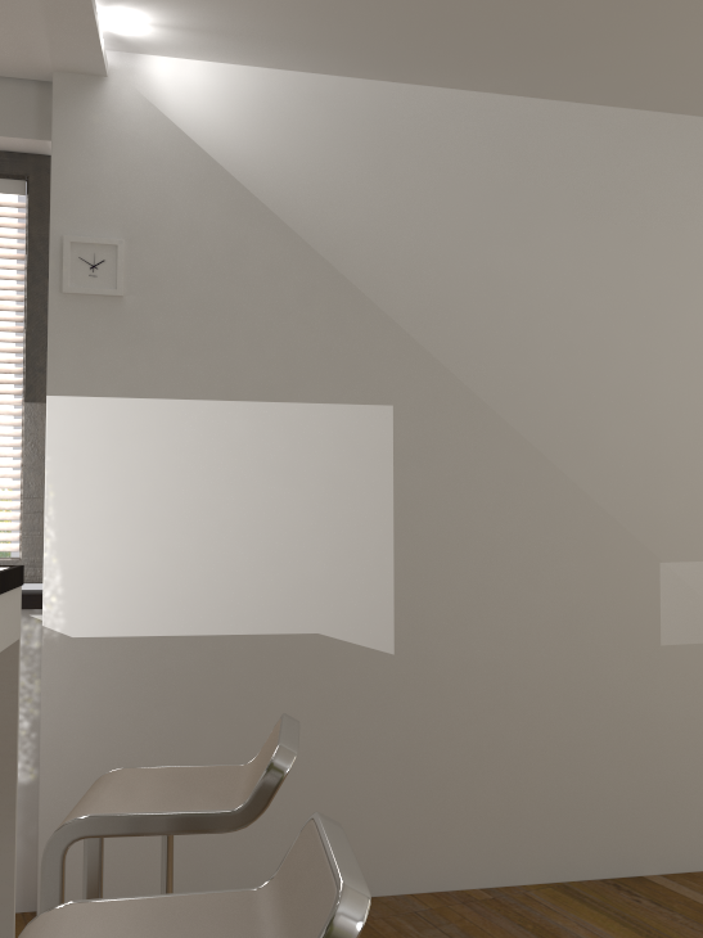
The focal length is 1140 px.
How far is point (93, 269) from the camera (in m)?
3.589
